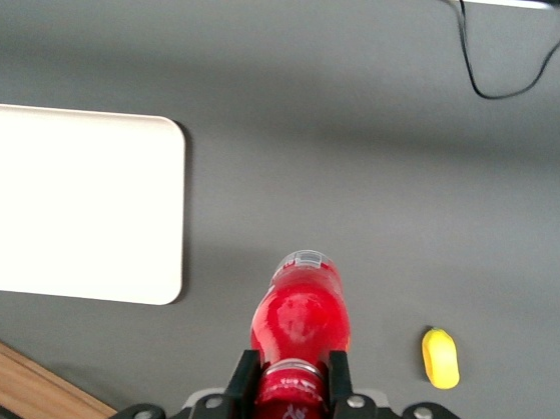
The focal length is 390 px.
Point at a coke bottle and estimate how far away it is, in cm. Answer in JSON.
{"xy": [300, 320], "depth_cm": 16.3}
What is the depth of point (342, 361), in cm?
13.8
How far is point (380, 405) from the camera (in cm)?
11.6
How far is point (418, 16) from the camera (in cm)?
49.9
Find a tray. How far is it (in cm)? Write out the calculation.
Location: (79, 205)
Edges: (77, 297), (92, 112)
Apparent size = sqrt((92 - 77)^2 + (297 - 112)^2) = 186 px
Actual size: about 27.1 cm
Depth = focal length * actual size / apparent size = 390 * 27.1 / 186 = 56.8 cm
